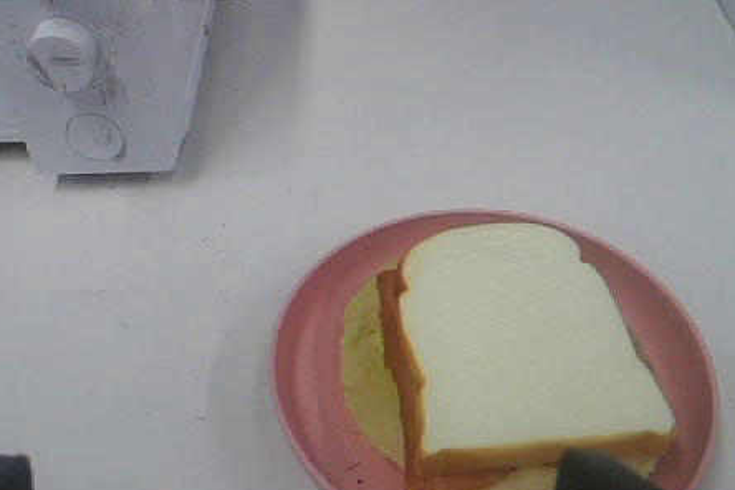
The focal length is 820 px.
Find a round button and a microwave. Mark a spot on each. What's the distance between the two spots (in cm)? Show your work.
Round button: pixel (95, 138), depth ≈ 51.1 cm
Microwave: pixel (50, 40), depth ≈ 44.5 cm
Offset across the image ≈ 4.0 cm
Depth offset = 51.1 − 44.5 = 6.6 cm
Total distance = √(offset across the image² + depth offset²) = √(4.0² + 6.6²) = 7.7 cm
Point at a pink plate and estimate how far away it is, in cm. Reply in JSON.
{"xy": [348, 469], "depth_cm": 39.5}
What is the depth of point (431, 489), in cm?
36.3
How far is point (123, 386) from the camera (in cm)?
44.2
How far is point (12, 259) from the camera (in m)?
0.512
